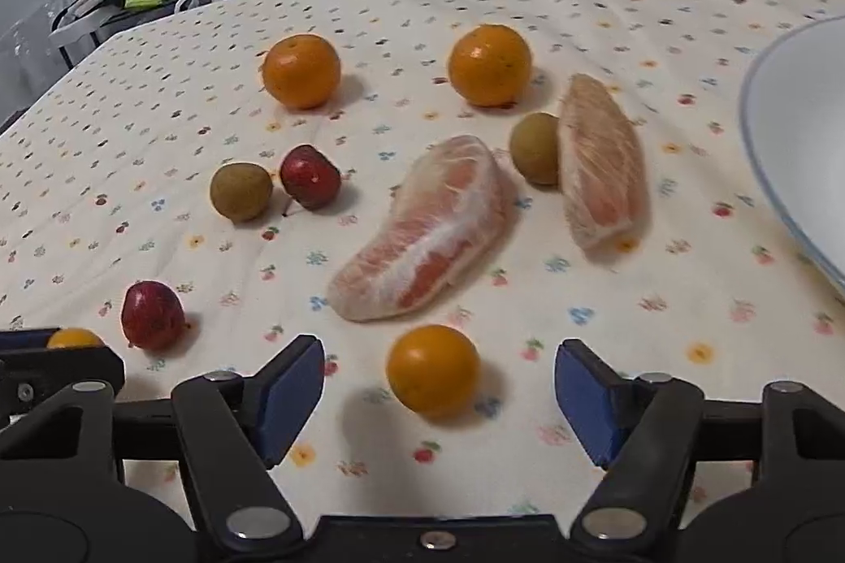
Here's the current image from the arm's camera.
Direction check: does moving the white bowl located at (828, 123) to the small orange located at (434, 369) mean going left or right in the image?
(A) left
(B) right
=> A
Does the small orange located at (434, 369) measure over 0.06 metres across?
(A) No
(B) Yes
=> A
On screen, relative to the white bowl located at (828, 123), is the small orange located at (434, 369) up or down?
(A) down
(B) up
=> A
